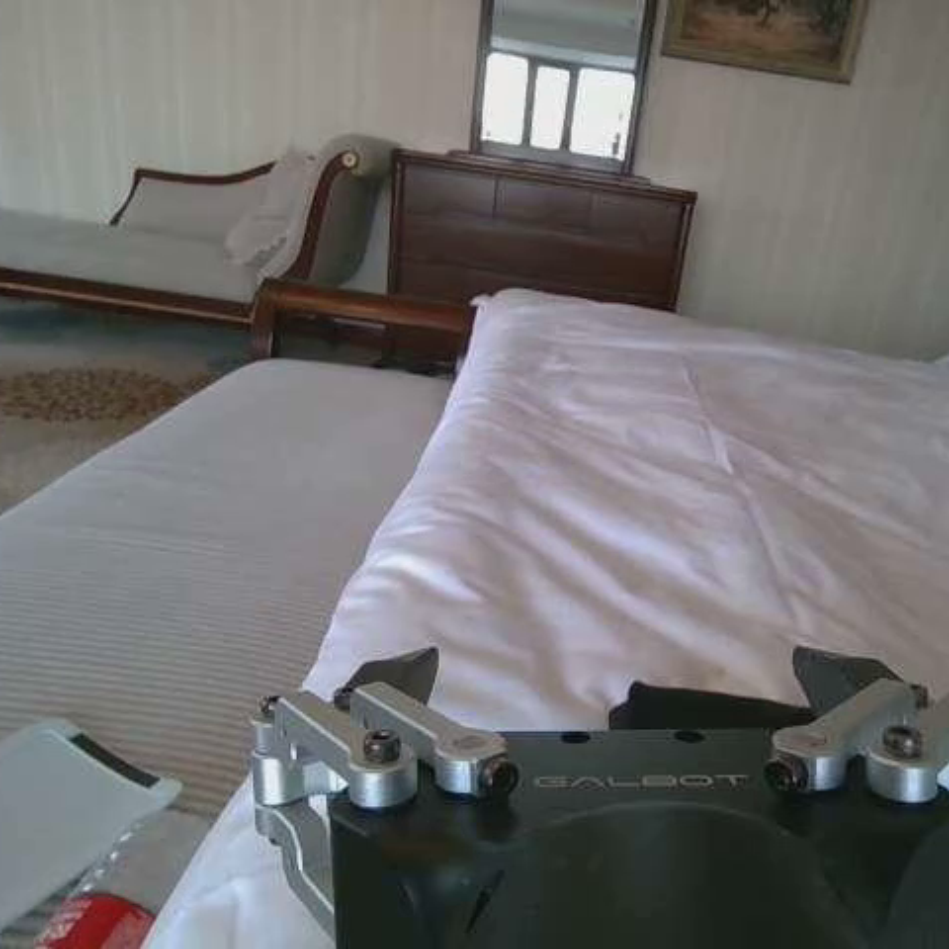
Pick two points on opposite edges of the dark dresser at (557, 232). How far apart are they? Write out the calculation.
Actual size ≈ 112.5 cm
Opposite edges: (393, 224), (687, 239)
Size in pixels = √((687 - 393)² + (239 - 224)²) = 294 px
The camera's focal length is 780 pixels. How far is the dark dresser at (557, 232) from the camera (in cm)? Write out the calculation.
Depth = focal length × actual size / size in pixels = 780 × 112.5 / 294 = 298.5 cm
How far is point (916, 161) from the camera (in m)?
3.330
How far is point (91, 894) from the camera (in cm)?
39.7
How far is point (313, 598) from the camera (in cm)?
78.7
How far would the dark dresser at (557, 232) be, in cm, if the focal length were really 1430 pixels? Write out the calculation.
Depth = focal length × actual size / size in pixels = 1430 × 112.5 / 294 = 547.2 cm
